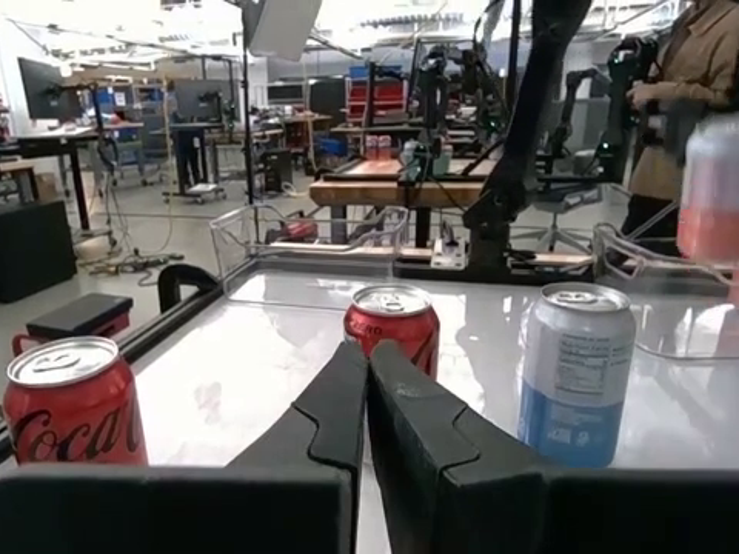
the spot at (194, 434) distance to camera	397 mm.
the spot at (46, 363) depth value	250 mm.
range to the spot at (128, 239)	3734 mm.
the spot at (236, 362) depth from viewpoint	515 mm.
